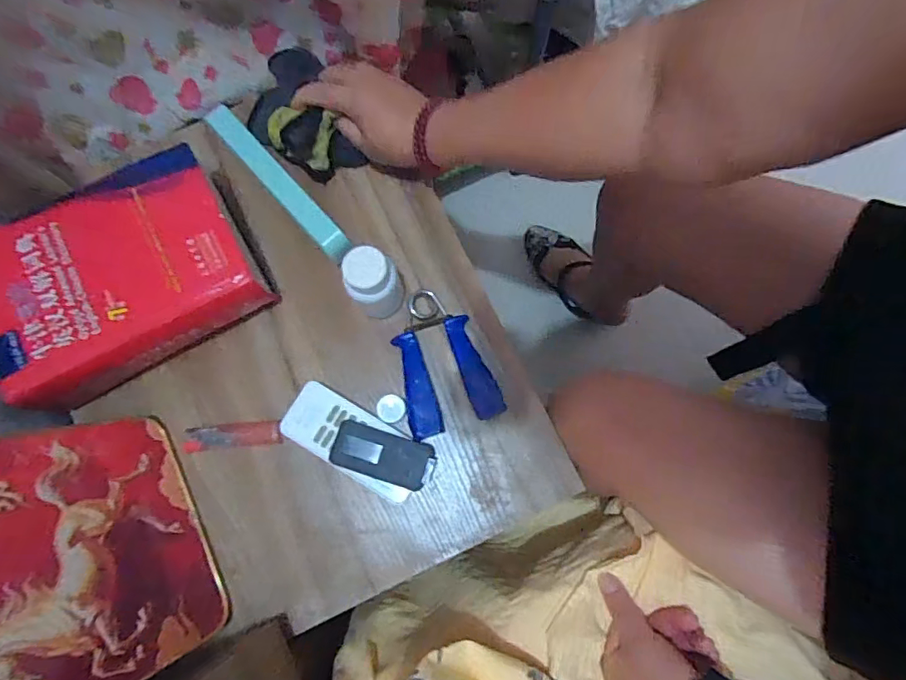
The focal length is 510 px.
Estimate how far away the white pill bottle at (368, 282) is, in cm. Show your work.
Endpoints: (372, 245), (372, 317)
Physical size ≈ 6.3 cm
Size in the image = 317 - 245 = 72 px
Depth = focal length · physical size / size in the image = 510 · 6.3 / 72 = 44.6 cm
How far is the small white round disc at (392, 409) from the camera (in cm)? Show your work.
Endpoints: (391, 393), (391, 424)
Physical size ≈ 2.8 cm
Size in the image = 424 - 393 = 31 px
Depth = focal length · physical size / size in the image = 510 · 2.8 / 31 = 46.1 cm
